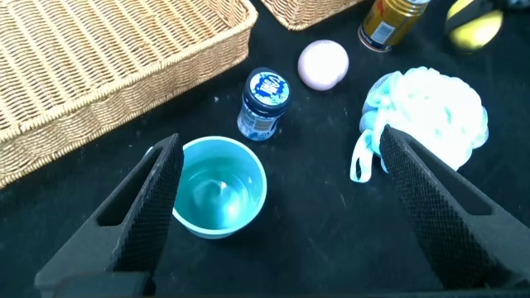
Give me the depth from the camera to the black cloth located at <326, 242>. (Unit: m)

roughly 0.296 m

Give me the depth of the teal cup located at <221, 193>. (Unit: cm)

roughly 29.2 cm

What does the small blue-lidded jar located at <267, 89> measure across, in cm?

roughly 4.4 cm

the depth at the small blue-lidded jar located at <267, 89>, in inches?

roughly 10.6 in

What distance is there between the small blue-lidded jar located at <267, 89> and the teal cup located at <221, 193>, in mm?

roughly 121 mm

